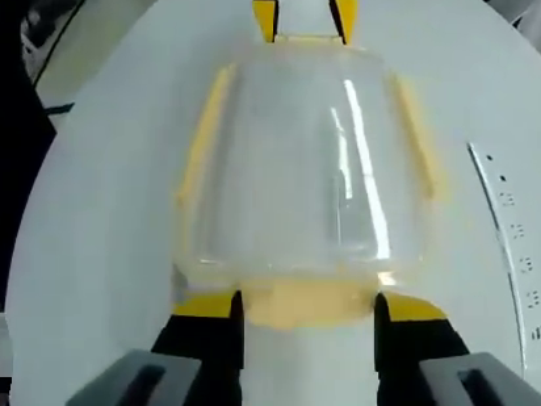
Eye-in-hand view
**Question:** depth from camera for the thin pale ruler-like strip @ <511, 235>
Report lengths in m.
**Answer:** Close to 0.225 m.

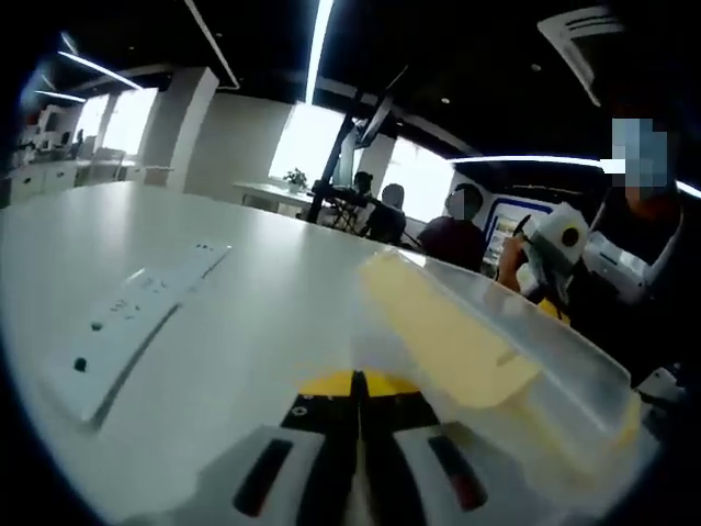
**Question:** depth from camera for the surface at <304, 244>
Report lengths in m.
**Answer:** Close to 0.458 m.

